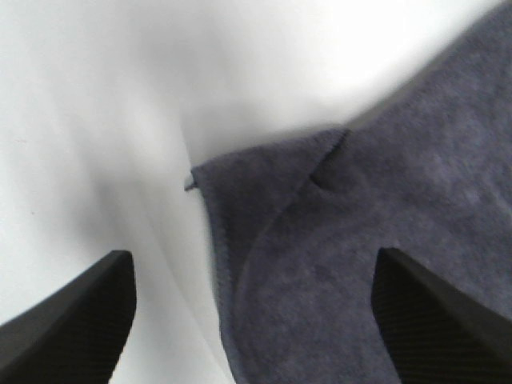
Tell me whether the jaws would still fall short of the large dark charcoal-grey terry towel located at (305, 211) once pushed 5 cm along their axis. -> yes
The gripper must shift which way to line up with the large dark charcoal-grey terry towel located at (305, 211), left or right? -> right
